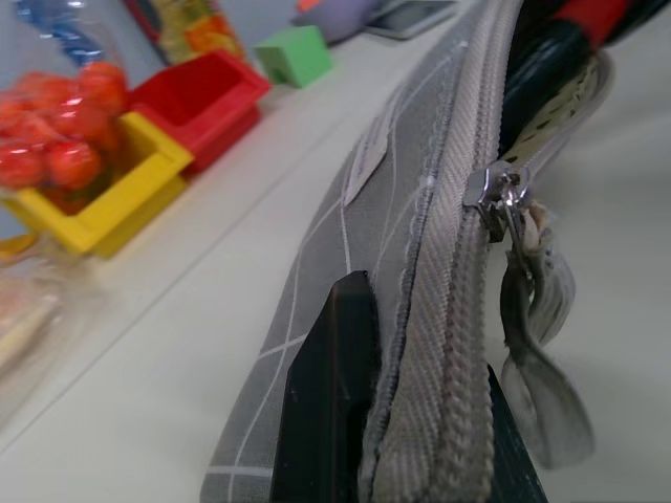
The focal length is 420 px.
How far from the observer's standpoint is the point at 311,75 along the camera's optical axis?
47.3 cm

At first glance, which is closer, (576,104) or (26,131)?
(576,104)

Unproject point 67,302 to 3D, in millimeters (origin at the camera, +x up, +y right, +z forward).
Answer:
(-38, -206, 319)

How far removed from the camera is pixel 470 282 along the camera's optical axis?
0.205 ft

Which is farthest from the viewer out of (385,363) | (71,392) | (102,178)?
(102,178)

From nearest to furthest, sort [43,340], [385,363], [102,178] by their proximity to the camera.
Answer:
1. [385,363]
2. [43,340]
3. [102,178]

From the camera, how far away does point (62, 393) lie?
23.5cm

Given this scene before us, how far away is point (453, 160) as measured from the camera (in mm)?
77

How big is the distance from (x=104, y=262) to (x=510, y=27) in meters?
0.351

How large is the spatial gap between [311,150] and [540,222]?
273 mm

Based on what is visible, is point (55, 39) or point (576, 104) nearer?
point (576, 104)

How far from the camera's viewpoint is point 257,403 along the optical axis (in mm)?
121

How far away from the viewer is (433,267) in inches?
2.60

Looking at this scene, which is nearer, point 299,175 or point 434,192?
point 434,192

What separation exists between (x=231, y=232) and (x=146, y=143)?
154mm

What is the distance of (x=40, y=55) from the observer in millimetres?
391

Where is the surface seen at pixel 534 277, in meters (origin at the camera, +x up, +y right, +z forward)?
(-0.004, 0.037, 0.077)

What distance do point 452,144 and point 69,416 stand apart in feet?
0.780

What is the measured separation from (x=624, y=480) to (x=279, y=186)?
0.264 m

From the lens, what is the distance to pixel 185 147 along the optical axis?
37.2 cm

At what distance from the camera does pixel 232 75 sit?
1.421 feet

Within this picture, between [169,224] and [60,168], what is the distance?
0.092 metres

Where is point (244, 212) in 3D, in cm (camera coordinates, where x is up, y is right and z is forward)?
(3.0, -6.5, 30.3)
